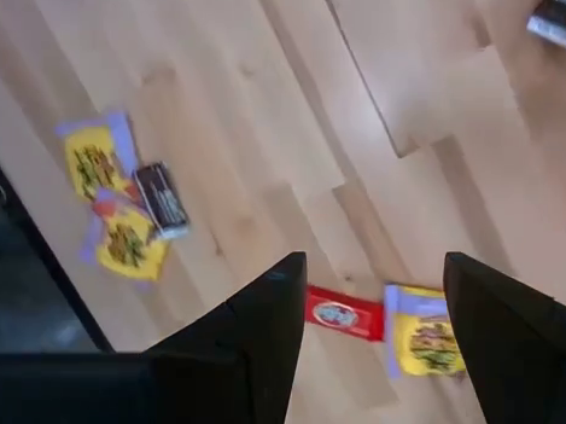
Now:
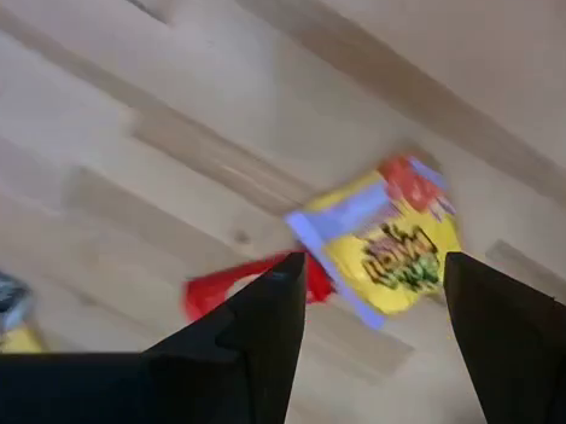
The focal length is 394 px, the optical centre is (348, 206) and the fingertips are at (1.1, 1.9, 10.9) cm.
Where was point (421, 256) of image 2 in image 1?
[448, 352]
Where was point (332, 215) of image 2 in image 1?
[412, 300]
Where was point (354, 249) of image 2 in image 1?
[412, 326]
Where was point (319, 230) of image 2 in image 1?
[399, 303]
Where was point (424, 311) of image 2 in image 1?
[423, 382]
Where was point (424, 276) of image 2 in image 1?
[442, 363]
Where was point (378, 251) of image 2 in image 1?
[424, 335]
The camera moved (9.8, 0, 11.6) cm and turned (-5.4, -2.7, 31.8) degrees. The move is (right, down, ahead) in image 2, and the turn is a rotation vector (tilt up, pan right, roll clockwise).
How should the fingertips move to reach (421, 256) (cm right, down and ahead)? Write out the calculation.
In image 1: (448, 352)
Lens distortion: small
With the camera's turn undone = (448, 352) rotated by (5.4, 2.7, -31.8) degrees = (517, 237)
Parallax in x = 517 - 421 = 96 px
Pixels from centre = 517 - 348 = 169 px
Depth = (focal length * move right - pixels from centre * move ahead) / parallax = (394 * 9.8 - 169 * 11.6) / 96 = (3861.2 - 1960.4) / 96 = 1900.8 / 96 = 19.8 cm
Right of the camera = (x - centre x) * depth / focal length = (421 - 348) * 19.8 / 394 = 3.7 cm
Down from the camera = (y - centre y) * depth / focal length = (256 - 206) * 19.8 / 394 = 2.5 cm
Offset = (right, down, depth) - fingertips = (3.7, 2.5, 19.8) - (1.1, 1.9, 10.9) = (2.6, 0.6, 8.9) cm
Between the fingers? no
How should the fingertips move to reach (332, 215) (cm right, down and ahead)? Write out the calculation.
In image 1: (412, 300)
Lens distortion: small
With the camera's turn undone = (412, 300) rotated by (5.4, 2.7, -31.8) degrees = (459, 212)
Parallax in x = 459 - 332 = 127 px
Pixels from centre = 459 - 348 = 111 px
Depth = (focal length * move right - pixels from centre * move ahead) / parallax = (394 * 9.8 - 111 * 11.6) / 127 = (3861.2 - 1287.6) / 127 = 2573.6 / 127 = 20.3 cm
Right of the camera = (x - centre x) * depth / focal length = (332 - 348) * 20.3 / 394 = -0.8 cm
Down from the camera = (y - centre y) * depth / focal length = (215 - 206) * 20.3 / 394 = 0.5 cm
Offset = (right, down, depth) - fingertips = (-0.8, 0.5, 20.3) - (1.1, 1.9, 10.9) = (-1.9, -1.4, 9.4) cm
Between the fingers? no
